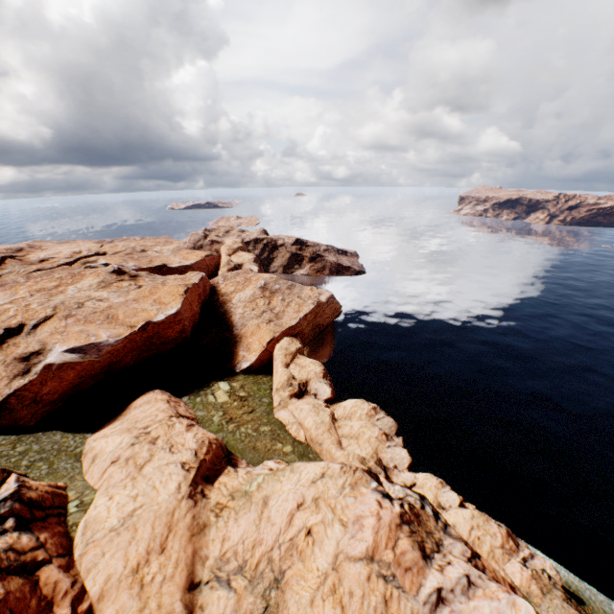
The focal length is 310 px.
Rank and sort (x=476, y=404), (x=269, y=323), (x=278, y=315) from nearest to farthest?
1. (x=476, y=404)
2. (x=269, y=323)
3. (x=278, y=315)

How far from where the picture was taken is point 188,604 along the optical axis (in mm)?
16812

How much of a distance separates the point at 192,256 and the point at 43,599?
68008 millimetres

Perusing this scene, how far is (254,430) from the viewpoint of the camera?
108 ft

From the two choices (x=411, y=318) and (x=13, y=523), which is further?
(x=411, y=318)

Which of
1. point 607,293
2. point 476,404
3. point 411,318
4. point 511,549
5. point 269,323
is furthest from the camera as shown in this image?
point 607,293

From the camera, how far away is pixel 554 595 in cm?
1973

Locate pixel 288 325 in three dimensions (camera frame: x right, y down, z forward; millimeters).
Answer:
(-2927, 2927, 48031)

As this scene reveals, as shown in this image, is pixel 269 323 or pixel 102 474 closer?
pixel 102 474

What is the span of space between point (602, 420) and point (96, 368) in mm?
60098

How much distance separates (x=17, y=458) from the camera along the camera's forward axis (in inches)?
995

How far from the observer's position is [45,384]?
28859 millimetres

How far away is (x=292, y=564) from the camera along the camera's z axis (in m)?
17.7

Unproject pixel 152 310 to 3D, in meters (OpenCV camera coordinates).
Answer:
(-21.39, 0.46, 42.38)

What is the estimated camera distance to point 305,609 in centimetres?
1620

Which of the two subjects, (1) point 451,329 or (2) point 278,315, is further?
(1) point 451,329

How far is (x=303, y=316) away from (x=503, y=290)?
57.0 meters

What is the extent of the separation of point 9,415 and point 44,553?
1770 cm

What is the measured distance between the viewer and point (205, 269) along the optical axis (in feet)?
247

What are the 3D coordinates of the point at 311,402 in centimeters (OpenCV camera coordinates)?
(51, 1132, 3641)

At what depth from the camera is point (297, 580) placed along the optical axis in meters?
17.1

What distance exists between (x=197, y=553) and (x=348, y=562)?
947 centimetres

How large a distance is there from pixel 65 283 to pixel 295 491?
55.6 metres
